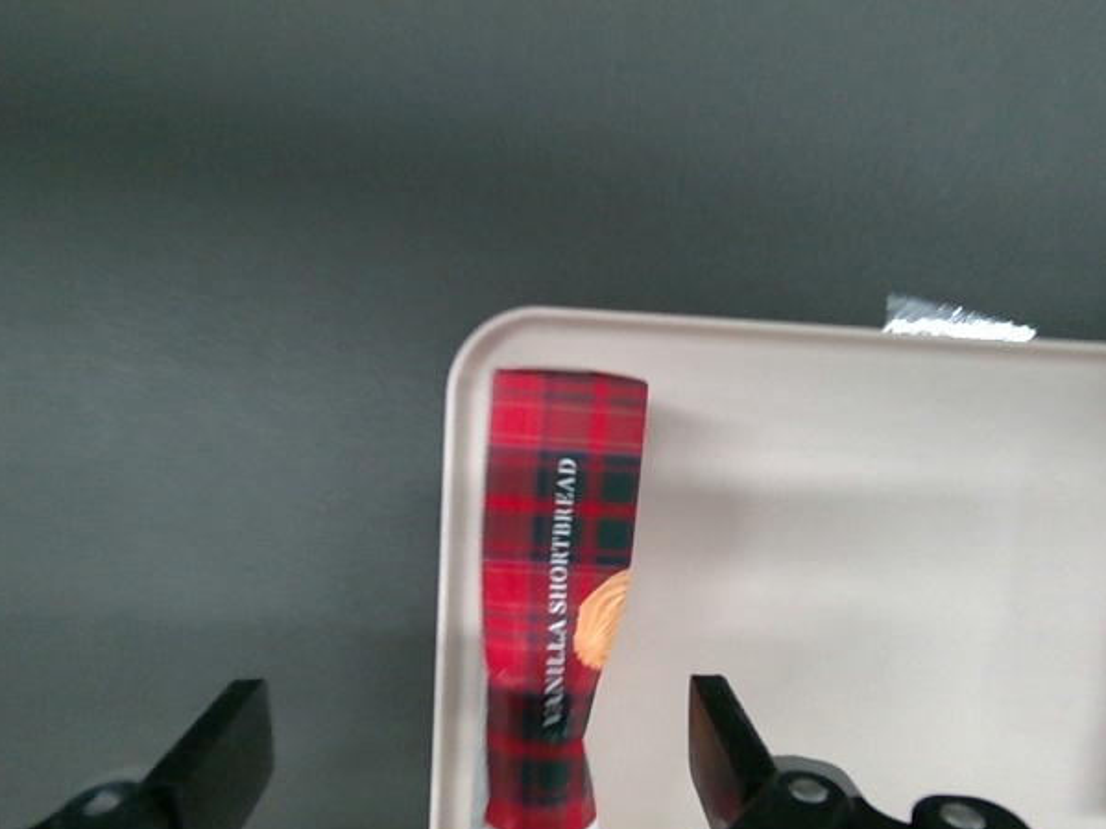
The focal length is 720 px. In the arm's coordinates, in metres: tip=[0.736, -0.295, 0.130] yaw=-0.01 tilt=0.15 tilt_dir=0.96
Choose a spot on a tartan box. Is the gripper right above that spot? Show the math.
Tartan box: at (565, 591)
Going straight down, the gripper lands at: (473, 651)
Offset right in the picture ≈ 0.023 m
Offset up in the picture ≈ 0.017 m
Picture right, in the arm's axes = (cos(yaw), sin(yaw)) = (cos(-0.01), sin(-0.01)) = (1.000, -0.010)
Picture up, in the arm's axes = (-sin(yaw), cos(yaw)) = (0.010, 1.000)
Move = offset right × picture right + offset up × picture up = 0.023 × (1.000, -0.010) + 0.017 × (0.010, 1.000) = (0.023, 0.017) m
Goal = tip + move = (0.736, -0.295) + (0.023, 0.017) = (0.759, -0.278) m
Distance to move = √(0.023² + 0.017²) = 0.029 m
Lined up (within 0.02 m)? 0.029 ≥ 0.02, so no
